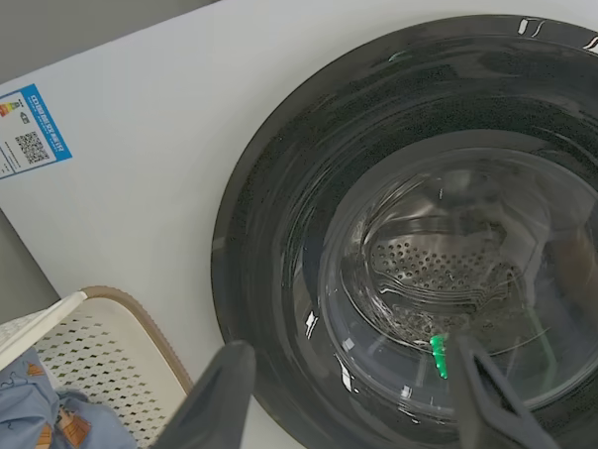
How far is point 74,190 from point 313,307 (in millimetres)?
248

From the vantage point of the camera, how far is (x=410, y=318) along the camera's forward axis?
1.682 feet

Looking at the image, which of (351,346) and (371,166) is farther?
(351,346)

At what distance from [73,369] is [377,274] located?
0.335 m

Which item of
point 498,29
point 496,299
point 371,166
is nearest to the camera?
point 498,29

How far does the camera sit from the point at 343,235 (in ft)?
1.484

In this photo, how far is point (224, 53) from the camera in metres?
0.395

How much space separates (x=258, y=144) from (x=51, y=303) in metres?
0.338

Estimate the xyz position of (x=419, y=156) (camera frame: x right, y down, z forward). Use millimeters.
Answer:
(99, -55, 395)

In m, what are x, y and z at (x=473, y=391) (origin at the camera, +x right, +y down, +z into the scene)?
(0.031, 0.030, 0.082)

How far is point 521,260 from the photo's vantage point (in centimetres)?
44.9

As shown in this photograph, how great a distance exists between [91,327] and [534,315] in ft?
1.455

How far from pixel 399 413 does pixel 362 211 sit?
220mm

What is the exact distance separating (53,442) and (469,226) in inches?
18.06

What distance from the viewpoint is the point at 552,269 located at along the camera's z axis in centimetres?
43.6

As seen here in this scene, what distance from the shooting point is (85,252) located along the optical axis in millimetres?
517

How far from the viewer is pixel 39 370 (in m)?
0.466

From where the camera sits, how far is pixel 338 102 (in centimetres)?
36.2

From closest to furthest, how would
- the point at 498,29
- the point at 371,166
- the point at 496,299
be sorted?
1. the point at 498,29
2. the point at 371,166
3. the point at 496,299

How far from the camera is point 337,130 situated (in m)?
0.374

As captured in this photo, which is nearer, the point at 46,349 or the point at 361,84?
the point at 361,84

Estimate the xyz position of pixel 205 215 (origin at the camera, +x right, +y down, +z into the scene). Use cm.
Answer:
(-8.3, -0.6, 46.3)
